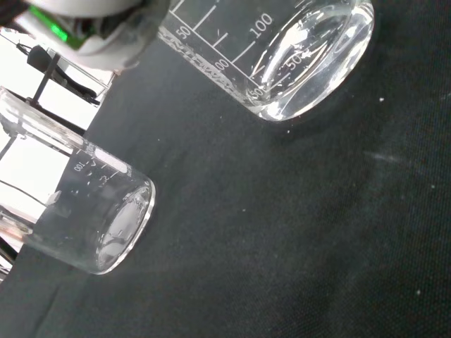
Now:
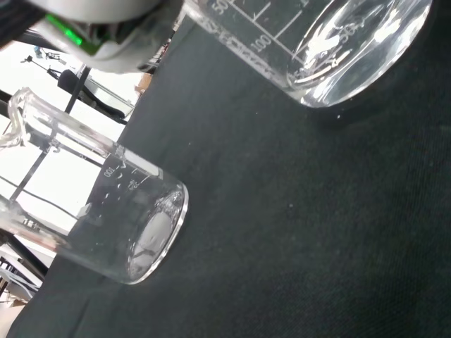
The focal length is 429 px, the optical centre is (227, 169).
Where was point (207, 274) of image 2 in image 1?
[168, 268]
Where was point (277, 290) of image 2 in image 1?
[226, 286]
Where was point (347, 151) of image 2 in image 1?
[292, 165]
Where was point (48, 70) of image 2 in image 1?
[17, 45]
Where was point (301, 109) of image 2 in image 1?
[259, 120]
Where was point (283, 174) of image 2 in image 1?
[239, 180]
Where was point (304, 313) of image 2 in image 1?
[246, 307]
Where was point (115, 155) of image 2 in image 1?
[86, 152]
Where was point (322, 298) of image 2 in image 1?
[261, 295]
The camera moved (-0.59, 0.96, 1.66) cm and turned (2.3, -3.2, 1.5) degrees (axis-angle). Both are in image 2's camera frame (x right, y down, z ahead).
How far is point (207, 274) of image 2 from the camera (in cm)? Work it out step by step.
Same point in image 1: (168, 268)
Lens distortion: small
Corrected for the turn = (168, 268) rotated by (-2.3, 3.2, -1.5) degrees = (195, 287)
Disparity in y = 287 - 274 = 13 px
Pixels from centre = 287 - 169 = 118 px
Depth = (focal length * move down - pixels from centre * move ahead) / disparity = (429 * 0.96 - 118 * 1.66) / 13 = (411.84 - 195.88) / 13 = 215.96 / 13 = 16.6 cm
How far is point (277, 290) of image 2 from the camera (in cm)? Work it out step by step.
Same point in image 1: (226, 286)
Lens distortion: small
Corrected for the turn = (226, 286) rotated by (-2.3, 3.2, -1.5) degrees = (253, 305)
Disparity in x = 253 - 277 = -24 px
Pixels from centre = 253 - 227 = 26 px
Depth = (focal length * move right - pixels from centre * move ahead) / disparity = (429 * (-0.59) - 26 * 1.66) / (-24) = (-253.11 - 43.16) / (-24) = -296.27 / (-24) = 12.3 cm
